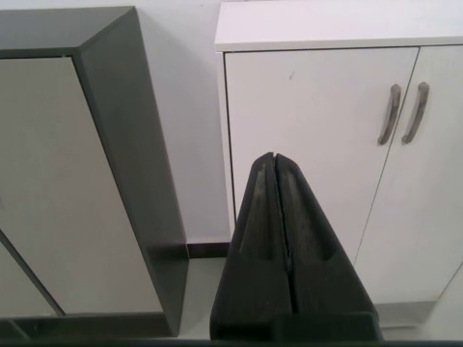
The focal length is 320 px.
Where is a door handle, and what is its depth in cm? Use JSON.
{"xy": [396, 91], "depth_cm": 40.2}
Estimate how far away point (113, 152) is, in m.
0.461
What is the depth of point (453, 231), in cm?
57.8
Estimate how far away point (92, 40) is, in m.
0.405
